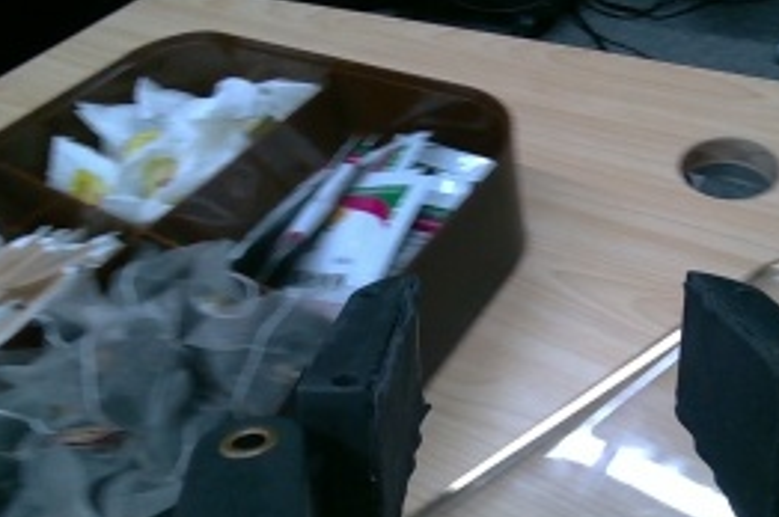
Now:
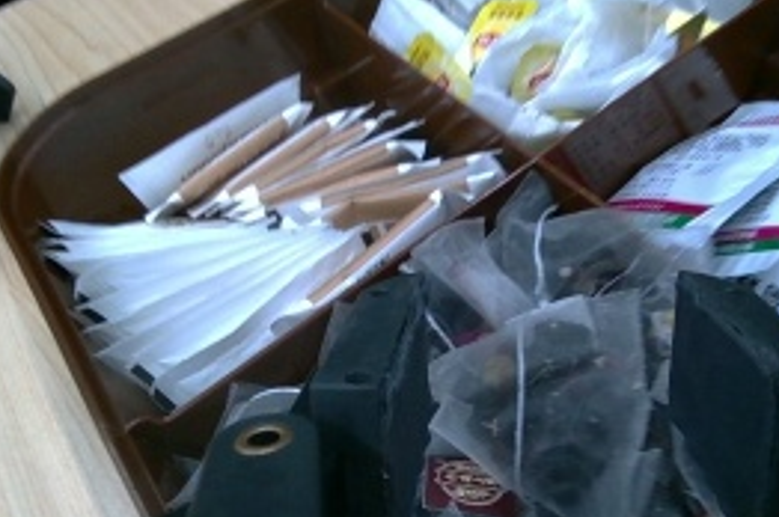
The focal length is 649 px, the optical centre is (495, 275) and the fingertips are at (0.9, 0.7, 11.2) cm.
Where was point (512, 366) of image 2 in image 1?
[107, 354]
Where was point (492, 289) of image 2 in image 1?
[100, 314]
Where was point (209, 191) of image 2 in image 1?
out of view
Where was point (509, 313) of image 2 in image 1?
[109, 325]
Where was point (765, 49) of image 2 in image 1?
[341, 129]
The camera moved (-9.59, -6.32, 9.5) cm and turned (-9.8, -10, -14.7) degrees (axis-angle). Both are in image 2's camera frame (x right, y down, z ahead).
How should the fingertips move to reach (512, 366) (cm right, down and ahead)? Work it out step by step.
Same point in image 1: (107, 354)
Lens distortion: small
Corrected for the turn = (107, 354) rotated by (9.8, 10, 14.7) degrees = (252, 162)
Parallax in x = 252 - 512 = -260 px
Pixels from centre = 252 - 495 = -243 px
Depth = (focal length * move right - pixels from centre * move ahead) / parallax = (649 * (-9.59) - (-243) * 9.5) / (-260) = (-6223.91 - (-2308.5)) / (-260) = -3915.41 / (-260) = 15.1 cm
Right of the camera = (x - centre x) * depth / focal length = (512 - 495) * 15.1 / 649 = 0.4 cm
Down from the camera = (y - centre y) * depth / focal length = (366 - 275) * 15.1 / 649 = 2.1 cm
Offset = (right, down, depth) - fingertips = (0.4, 2.1, 15.1) - (0.9, 0.7, 11.2) = (-0.5, 1.4, 3.9) cm
Would the fingertips close on that exact spot? no
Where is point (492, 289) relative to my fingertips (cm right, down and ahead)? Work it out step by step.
Same point in image 1: (100, 314)
Lens distortion: small
Corrected for the turn = (100, 314) rotated by (9.8, 10, 14.7) degrees = (252, 124)
Parallax in x = 252 - 492 = -240 px
Pixels from centre = 252 - 495 = -243 px
Depth = (focal length * move right - pixels from centre * move ahead) / parallax = (649 * (-9.59) - (-243) * 9.5) / (-240) = (-6223.91 - (-2308.5)) / (-240) = -3915.41 / (-240) = 16.3 cm
Right of the camera = (x - centre x) * depth / focal length = (492 - 495) * 16.3 / 649 = -0.1 cm
Down from the camera = (y - centre y) * depth / focal length = (289 - 275) * 16.3 / 649 = 0.4 cm
Offset = (right, down, depth) - fingertips = (-0.1, 0.4, 16.3) - (0.9, 0.7, 11.2) = (-1.0, -0.3, 5.1) cm
Would the fingertips close on that exact spot? no
